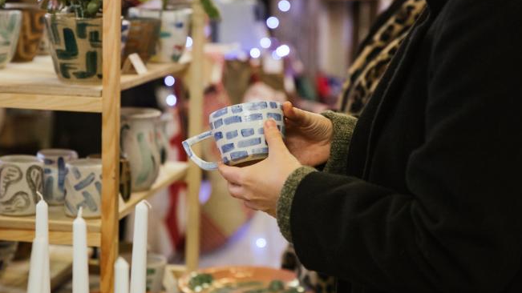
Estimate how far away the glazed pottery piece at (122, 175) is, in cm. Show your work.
Endpoints: (91, 154), (128, 200)
Physical size ≈ 8.9 cm
Apparent size = sqrt((128 - 91)^2 + (200 - 154)^2) = 59 px
Focal length ≈ 1480 px
Depth = focal length * physical size / apparent size = 1480 * 8.9 / 59 = 223.3 cm
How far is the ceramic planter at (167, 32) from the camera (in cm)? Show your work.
Endpoints: (128, 16), (191, 16)
Physical size ≈ 10.4 cm
Apparent size = 191 - 128 = 63 px
Depth = focal length * physical size / apparent size = 1480 * 10.4 / 63 = 244.3 cm
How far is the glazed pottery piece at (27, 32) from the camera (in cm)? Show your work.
Endpoints: (25, 3), (31, 61)
Physical size ≈ 9.4 cm
Apparent size = sqrt((31 - 25)^2 + (61 - 3)^2) = 58 px
Depth = focal length * physical size / apparent size = 1480 * 9.4 / 58 = 239.9 cm
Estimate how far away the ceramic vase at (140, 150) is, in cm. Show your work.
Endpoints: (140, 107), (140, 191)
Physical size ≈ 13.3 cm
Apparent size = 191 - 107 = 84 px
Depth = focal length * physical size / apparent size = 1480 * 13.3 / 84 = 234.3 cm
